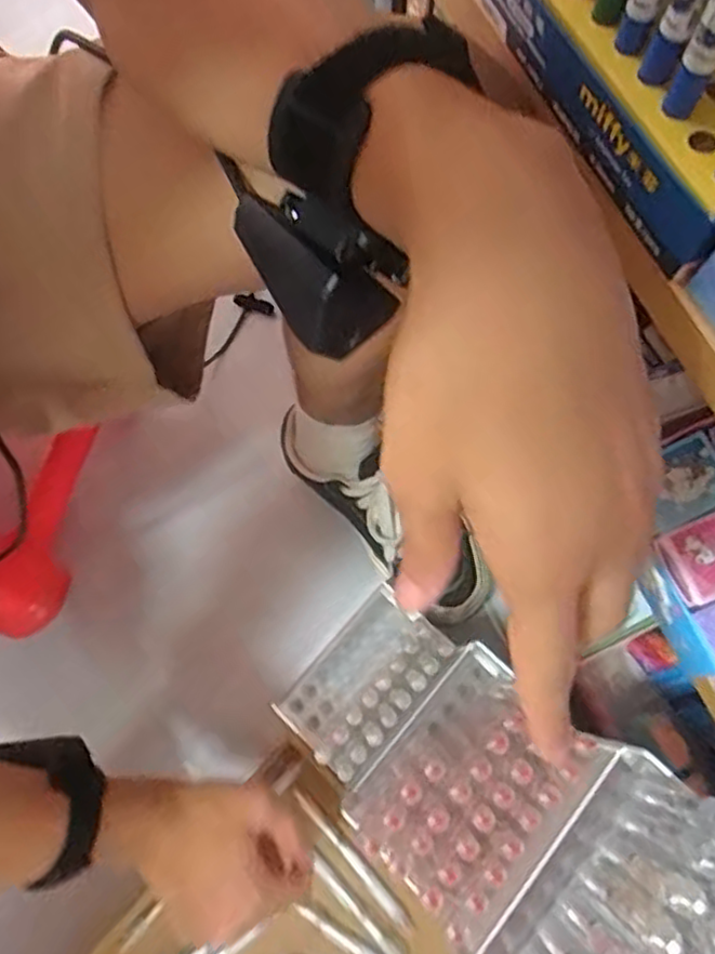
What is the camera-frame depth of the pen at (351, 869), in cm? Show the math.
Edge pixels: (291, 789), (411, 926)
True size across the line of sight ≈ 15.6 cm
Apparent size = √((411 − 291)² + (926 − 789)²) = 182 px
Focal length ≈ 730 px
Distance from the camera = focal length × true size / apparent size = 730 × 15.6 / 182 = 62.6 cm
